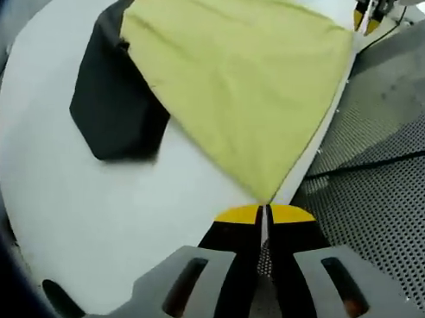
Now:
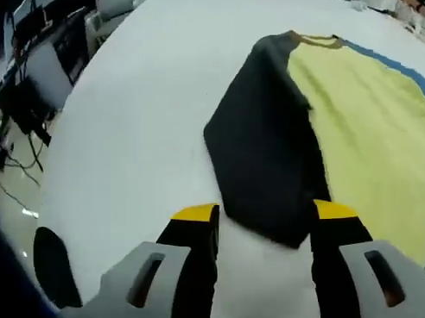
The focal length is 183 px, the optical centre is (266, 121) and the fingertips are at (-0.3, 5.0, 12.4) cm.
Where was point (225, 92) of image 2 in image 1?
[79, 72]
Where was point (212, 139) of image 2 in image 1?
[76, 111]
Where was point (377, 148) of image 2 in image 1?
[212, 46]
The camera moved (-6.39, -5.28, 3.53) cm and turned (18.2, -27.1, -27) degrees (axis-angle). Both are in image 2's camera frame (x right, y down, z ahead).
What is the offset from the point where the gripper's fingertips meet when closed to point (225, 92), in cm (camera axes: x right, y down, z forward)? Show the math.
In image 1: (79, 72)
Lens distortion: too large to triangulate
Estimated depth ≈ 21.0 cm
Right of the camera = (x − centre x) × depth ÷ focal length = (225 − 266) × 21.0 ÷ 183 = -4.7 cm
Down from the camera = (y − centre y) × depth ÷ focal length = (92 − 121) × 21.0 ÷ 183 = -3.3 cm
From the fingertips = (right, down, depth) − fingertips = (-4.7, -3.3, 21.0) − (-0.3, 5.0, 12.4) = (-4.4, -8.3, 8.6) cm
Between the fingers? no
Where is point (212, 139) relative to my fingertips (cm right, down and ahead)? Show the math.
In image 1: (76, 111)
Lens distortion: too large to triangulate
Estimated depth ≈ 16.6 cm
Right of the camera = (x − centre x) × depth ÷ focal length = (212 − 266) × 16.6 ÷ 183 = -4.9 cm
Down from the camera = (y − centre y) × depth ÷ focal length = (139 − 121) × 16.6 ÷ 183 = 1.6 cm
From the fingertips = (right, down, depth) − fingertips = (-4.9, 1.6, 16.6) − (-0.3, 5.0, 12.4) = (-4.6, -3.4, 4.2) cm
Between the fingers? no
